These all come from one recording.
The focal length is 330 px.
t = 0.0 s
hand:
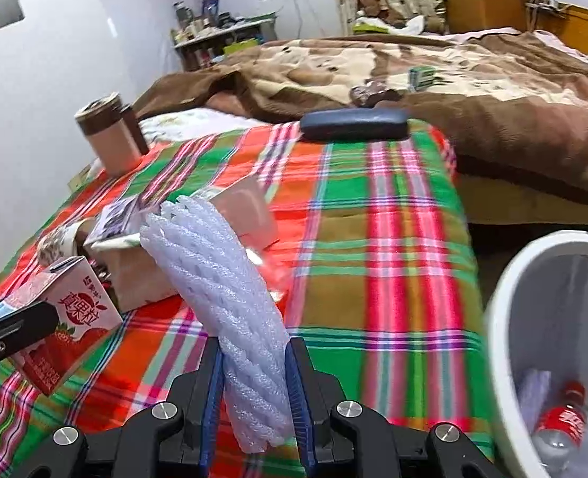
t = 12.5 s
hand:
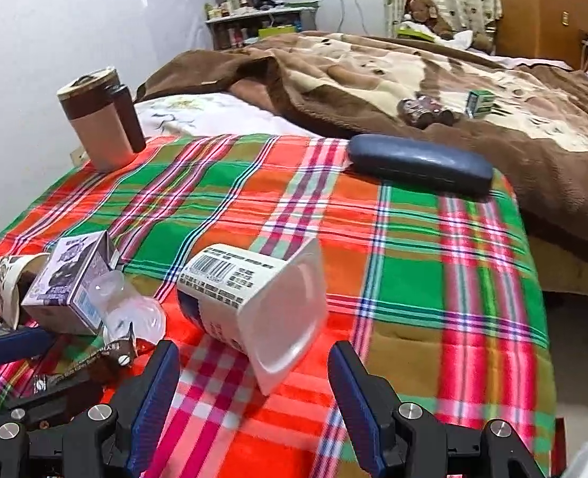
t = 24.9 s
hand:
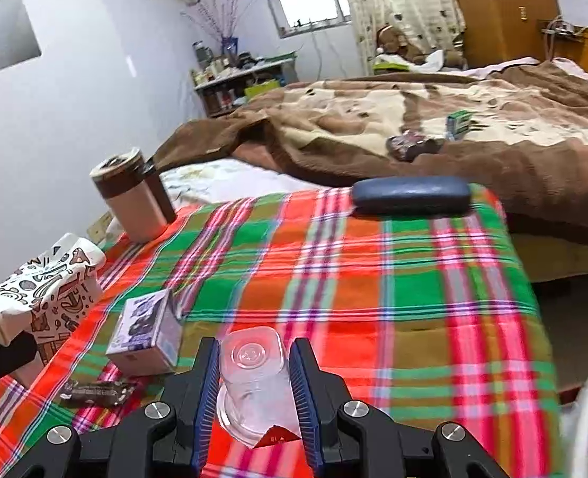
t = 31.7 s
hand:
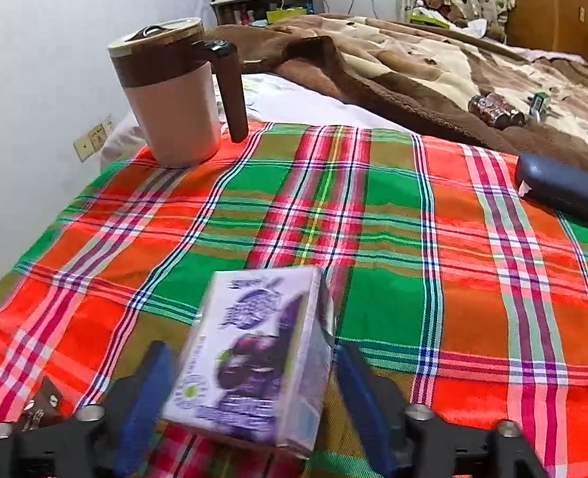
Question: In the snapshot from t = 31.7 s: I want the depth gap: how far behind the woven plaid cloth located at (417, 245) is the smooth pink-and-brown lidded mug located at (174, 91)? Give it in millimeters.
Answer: 42 millimeters

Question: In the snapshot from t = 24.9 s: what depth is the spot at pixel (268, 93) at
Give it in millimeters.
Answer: 1620 millimeters

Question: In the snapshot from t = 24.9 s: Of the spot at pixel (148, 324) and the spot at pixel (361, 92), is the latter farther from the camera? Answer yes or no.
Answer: Yes

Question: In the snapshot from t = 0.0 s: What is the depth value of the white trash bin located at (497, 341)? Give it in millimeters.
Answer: 163 millimeters

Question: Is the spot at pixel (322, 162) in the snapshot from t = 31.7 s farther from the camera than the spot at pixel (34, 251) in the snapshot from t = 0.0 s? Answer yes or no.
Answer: No

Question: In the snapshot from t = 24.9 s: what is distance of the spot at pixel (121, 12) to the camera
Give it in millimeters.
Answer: 1462 millimeters

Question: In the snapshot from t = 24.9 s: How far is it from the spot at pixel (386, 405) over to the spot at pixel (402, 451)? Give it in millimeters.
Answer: 135 millimeters

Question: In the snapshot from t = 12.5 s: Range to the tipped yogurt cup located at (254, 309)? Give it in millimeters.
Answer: 127 millimeters

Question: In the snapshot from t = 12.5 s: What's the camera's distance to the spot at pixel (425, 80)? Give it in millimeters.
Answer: 839 millimeters

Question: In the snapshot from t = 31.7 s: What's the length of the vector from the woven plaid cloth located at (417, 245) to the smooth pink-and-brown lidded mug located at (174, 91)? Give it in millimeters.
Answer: 219 millimeters

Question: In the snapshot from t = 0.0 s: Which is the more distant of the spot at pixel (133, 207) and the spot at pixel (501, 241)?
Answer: The spot at pixel (501, 241)

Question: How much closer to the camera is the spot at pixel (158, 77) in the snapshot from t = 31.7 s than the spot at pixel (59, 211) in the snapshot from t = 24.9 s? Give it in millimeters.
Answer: 911 millimeters

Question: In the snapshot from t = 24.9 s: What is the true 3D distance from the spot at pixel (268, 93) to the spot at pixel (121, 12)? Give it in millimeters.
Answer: 1131 millimeters

